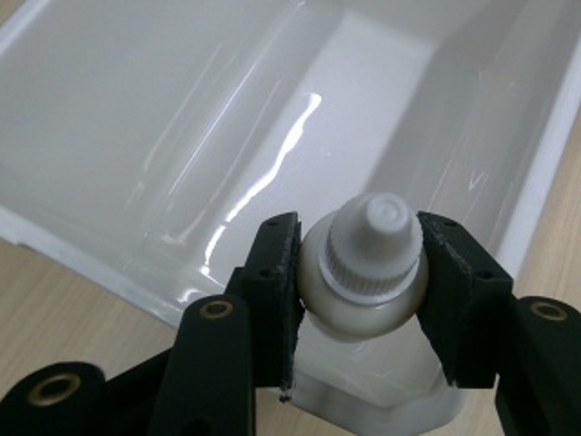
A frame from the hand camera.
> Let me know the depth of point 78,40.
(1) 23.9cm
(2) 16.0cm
(2) 16.0cm
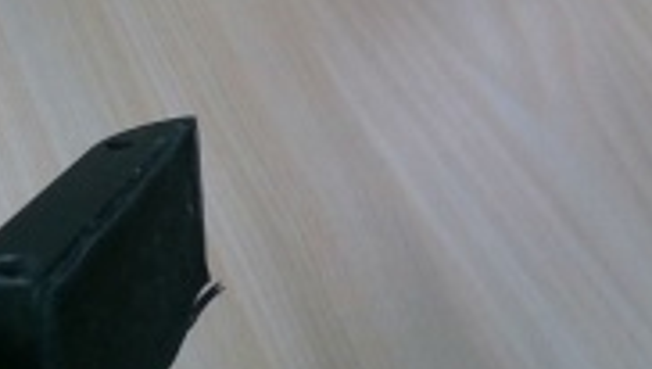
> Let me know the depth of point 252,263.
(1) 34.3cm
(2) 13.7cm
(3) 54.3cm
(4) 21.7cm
(4) 21.7cm
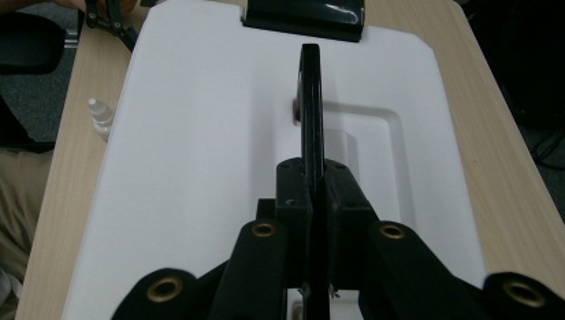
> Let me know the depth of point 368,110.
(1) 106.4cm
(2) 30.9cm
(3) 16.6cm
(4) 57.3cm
(3) 16.6cm
